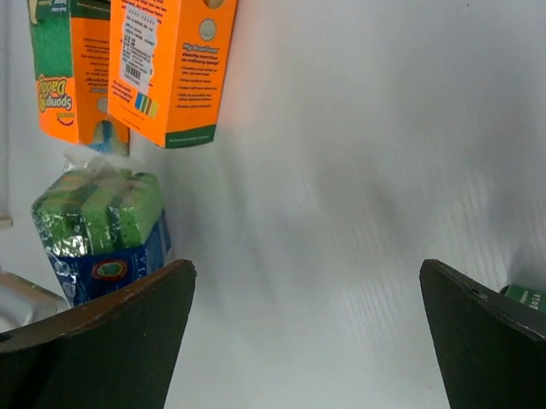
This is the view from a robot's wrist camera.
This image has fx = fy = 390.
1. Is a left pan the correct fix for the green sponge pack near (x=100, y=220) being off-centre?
Yes.
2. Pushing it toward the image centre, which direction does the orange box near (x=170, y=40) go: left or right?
Right.
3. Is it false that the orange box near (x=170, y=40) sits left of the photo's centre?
No.
